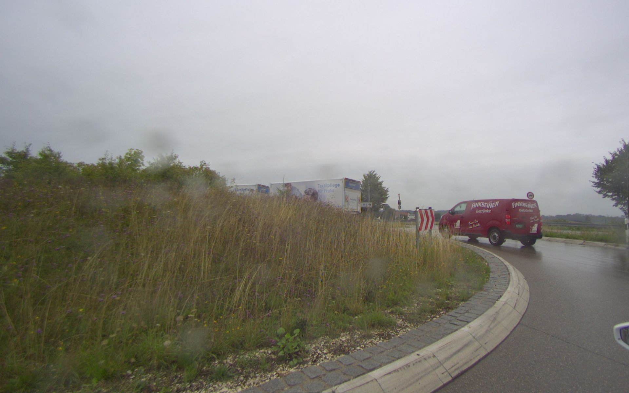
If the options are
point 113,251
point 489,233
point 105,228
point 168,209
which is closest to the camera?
point 113,251

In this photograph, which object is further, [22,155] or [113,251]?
[22,155]

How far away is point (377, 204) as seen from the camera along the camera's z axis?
3959 centimetres

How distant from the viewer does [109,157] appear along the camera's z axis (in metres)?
10.3

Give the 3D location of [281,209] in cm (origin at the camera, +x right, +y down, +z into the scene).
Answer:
(-91, 27, 843)

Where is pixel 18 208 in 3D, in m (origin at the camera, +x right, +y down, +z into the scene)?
(-5.29, 0.16, 5.72)

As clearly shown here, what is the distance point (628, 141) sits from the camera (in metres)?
21.6

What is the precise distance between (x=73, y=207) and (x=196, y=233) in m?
2.40

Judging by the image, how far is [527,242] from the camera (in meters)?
12.7

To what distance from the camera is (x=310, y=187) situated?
81.8 feet

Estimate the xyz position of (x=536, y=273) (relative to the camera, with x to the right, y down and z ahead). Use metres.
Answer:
(4.80, 1.57, 7.07)

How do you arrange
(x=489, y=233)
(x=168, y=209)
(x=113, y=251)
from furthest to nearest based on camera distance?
1. (x=489, y=233)
2. (x=168, y=209)
3. (x=113, y=251)

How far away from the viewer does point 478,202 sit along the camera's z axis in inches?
569

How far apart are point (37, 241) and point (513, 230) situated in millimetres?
14401

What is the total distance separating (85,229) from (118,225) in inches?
19.0

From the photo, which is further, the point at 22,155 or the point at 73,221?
the point at 22,155

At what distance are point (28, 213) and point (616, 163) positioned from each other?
29.6 m

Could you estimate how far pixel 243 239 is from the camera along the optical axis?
562 centimetres

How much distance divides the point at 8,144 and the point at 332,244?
452 inches

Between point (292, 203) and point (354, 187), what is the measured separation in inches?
594

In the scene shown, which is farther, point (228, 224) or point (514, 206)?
point (514, 206)

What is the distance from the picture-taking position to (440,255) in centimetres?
742

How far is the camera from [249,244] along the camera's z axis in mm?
5659
